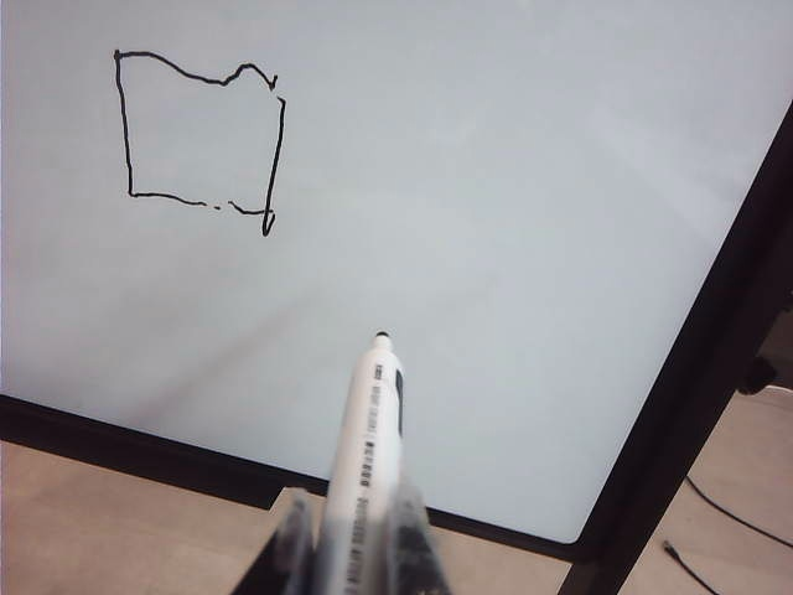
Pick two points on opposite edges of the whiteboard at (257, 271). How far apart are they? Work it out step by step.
Real size ≈ 42.4 cm
Edge pixels: (11, 271), (708, 271)
Size in pixels = 708 - 11 = 697 px
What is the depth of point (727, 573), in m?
1.270
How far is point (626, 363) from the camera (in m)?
0.331
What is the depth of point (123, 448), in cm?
41.2
